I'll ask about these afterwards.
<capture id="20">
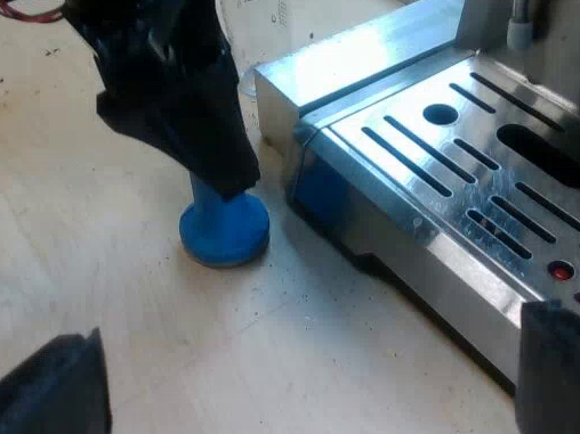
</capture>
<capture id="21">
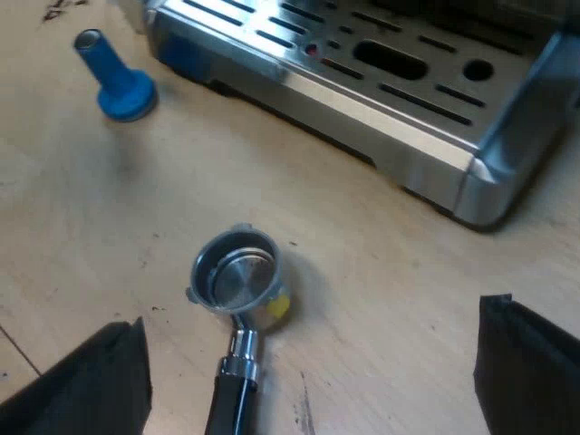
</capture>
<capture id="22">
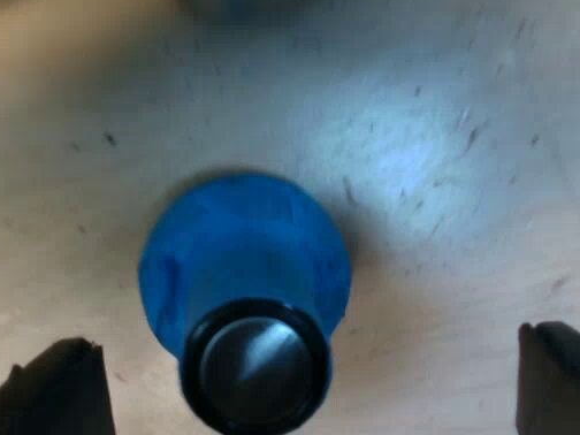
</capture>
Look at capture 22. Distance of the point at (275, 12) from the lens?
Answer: 6.3 in
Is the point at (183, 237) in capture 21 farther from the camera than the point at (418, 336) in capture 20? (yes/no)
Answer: yes
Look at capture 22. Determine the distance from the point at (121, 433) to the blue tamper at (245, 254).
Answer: 2.9 in
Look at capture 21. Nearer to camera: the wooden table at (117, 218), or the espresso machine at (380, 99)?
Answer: the espresso machine
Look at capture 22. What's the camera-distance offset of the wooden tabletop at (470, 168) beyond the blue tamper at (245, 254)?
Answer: 1.6 in
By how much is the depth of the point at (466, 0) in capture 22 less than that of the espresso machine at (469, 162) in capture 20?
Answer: 7.4 in
